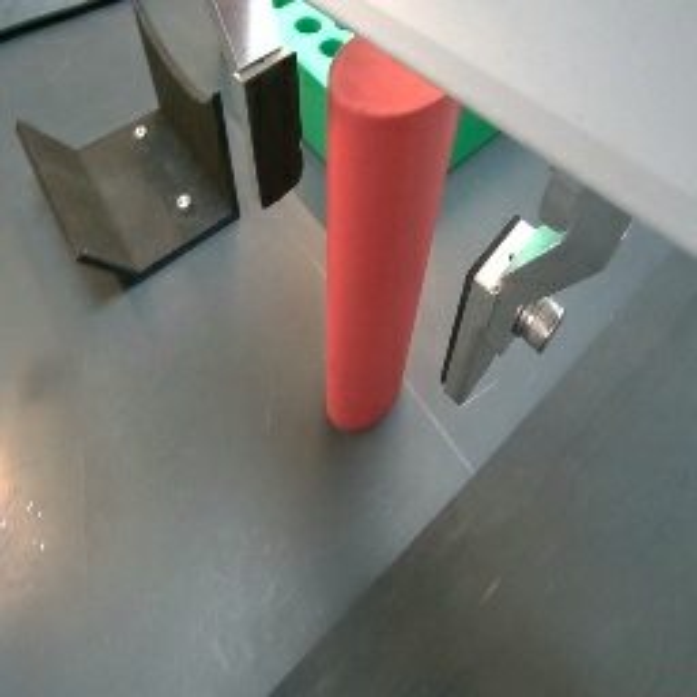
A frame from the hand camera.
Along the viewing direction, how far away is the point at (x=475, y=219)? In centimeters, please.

32 cm

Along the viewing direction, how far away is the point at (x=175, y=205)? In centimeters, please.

31 cm

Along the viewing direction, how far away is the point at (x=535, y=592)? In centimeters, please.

15 cm

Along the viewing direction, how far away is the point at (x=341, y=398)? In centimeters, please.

22 cm

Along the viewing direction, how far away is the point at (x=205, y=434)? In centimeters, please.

24 cm

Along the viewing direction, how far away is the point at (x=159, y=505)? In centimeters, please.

22 cm

